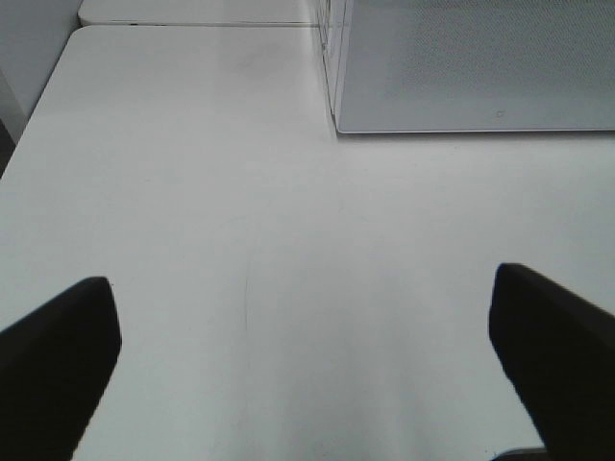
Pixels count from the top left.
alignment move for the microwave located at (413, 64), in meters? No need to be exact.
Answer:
0.11 meters right / 0.04 meters up.
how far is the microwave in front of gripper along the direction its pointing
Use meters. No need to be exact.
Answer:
Approximately 0.40 meters.
